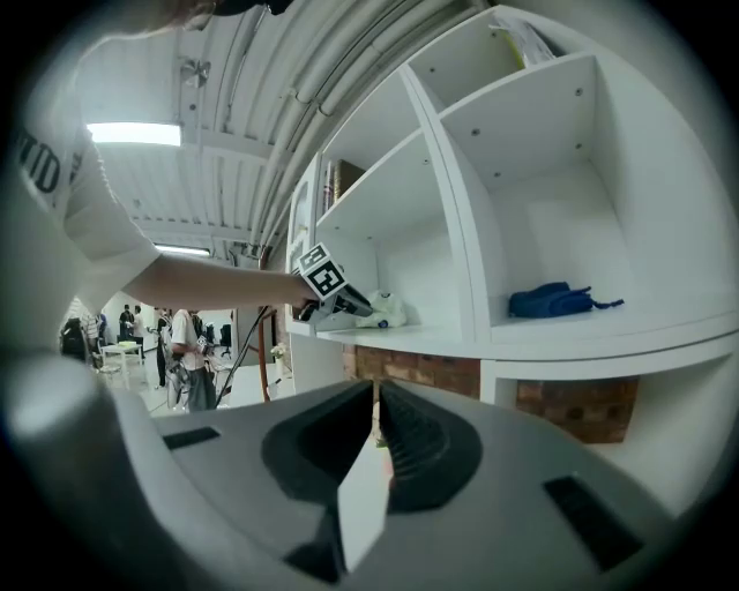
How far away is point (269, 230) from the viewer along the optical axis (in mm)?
2074

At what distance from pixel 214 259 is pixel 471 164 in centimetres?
542.1

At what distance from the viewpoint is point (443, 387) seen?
482 millimetres

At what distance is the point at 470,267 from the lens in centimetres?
16.4

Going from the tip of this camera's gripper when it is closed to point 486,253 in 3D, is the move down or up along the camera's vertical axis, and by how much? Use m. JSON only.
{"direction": "up", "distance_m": 0.099}

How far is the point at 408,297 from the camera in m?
0.520

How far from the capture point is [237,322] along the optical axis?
2057 millimetres

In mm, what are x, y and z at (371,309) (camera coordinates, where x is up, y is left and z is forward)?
(-39, 7, 435)

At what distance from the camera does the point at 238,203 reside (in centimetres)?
198.1

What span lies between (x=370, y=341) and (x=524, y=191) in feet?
1.471

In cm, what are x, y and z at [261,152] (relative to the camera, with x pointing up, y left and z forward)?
(130.2, 103.5, 117.3)

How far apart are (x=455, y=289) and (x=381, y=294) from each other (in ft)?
0.655

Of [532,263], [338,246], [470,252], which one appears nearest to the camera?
[470,252]

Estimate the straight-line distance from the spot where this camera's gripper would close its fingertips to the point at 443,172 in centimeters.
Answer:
24.0

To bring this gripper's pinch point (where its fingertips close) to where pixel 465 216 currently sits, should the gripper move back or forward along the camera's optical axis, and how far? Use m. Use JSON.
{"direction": "forward", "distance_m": 0.060}

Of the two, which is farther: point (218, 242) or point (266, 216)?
point (218, 242)

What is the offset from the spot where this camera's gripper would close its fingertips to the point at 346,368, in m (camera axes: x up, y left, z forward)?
(-0.350, 0.140, 0.787)

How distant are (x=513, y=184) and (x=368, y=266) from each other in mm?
478

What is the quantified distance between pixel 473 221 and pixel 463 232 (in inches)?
0.64

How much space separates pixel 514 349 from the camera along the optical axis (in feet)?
0.419

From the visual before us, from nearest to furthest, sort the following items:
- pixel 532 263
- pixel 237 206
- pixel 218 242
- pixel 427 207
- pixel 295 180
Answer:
pixel 532 263 → pixel 427 207 → pixel 295 180 → pixel 237 206 → pixel 218 242

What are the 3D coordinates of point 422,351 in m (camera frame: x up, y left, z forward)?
(-0.070, -0.058, 0.203)

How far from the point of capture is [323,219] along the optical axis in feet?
1.470

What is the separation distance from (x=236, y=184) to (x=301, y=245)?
2.171 meters

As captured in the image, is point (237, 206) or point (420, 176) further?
point (237, 206)

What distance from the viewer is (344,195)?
0.365 m

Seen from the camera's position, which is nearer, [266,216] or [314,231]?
[314,231]
